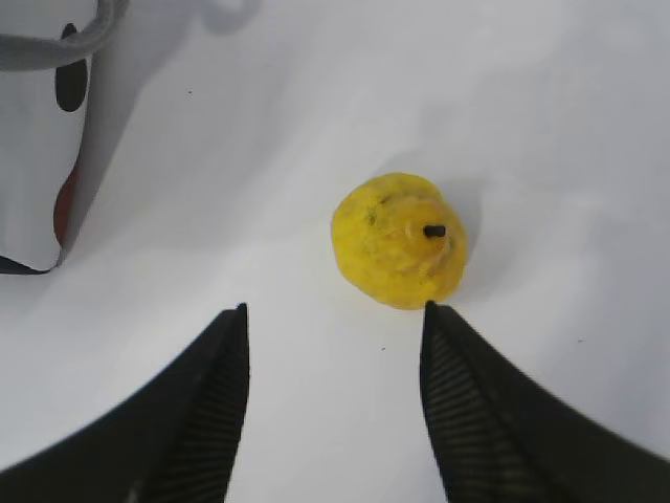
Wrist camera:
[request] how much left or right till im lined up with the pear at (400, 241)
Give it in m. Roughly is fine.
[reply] 0.04 metres to the right
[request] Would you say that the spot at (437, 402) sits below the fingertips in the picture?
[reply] yes
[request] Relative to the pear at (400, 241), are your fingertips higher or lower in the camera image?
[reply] lower
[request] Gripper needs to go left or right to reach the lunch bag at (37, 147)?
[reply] left
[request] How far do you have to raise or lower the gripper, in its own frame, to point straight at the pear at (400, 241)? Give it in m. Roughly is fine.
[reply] 0.04 metres down
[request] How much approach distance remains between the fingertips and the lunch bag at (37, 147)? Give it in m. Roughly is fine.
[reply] 0.18 metres
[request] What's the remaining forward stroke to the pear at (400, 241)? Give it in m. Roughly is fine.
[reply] 0.13 metres
